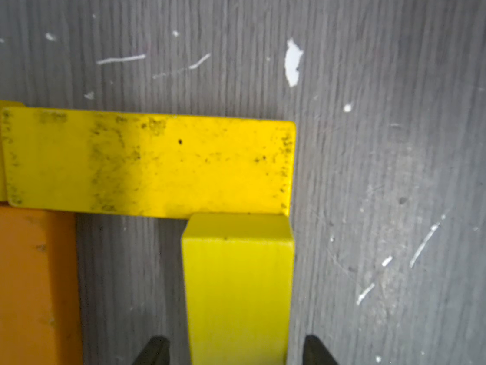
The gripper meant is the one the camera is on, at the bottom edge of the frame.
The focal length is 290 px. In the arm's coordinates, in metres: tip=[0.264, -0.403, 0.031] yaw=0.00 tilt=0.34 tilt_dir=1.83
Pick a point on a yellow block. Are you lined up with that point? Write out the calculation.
Yellow block: at (237, 292)
Where the gripper would land: (228, 354)
Error right in the image ≈ 0.004 m
Error up in the image ≈ 0.028 m
Image right, in the arm's axes = (cos(yaw), sin(yaw)) = (cos(0.00), sin(0.00)) = (1.000, 0.000)
Image up, in the arm's axes = (-sin(yaw), cos(yaw)) = (0.000, 1.000)
Move = error right · image right + error up · image up = 0.004 · (1.000, 0.000) + 0.028 · (0.000, 1.000) = (0.004, 0.028) m
Goal = tip + move = (0.264, -0.403) + (0.004, 0.028) = (0.268, -0.375) m
Length of the move = √(0.004² + 0.028²) = 0.028 m
Lined up (within 0.02 m)? 0.028 ≥ 0.02, so no
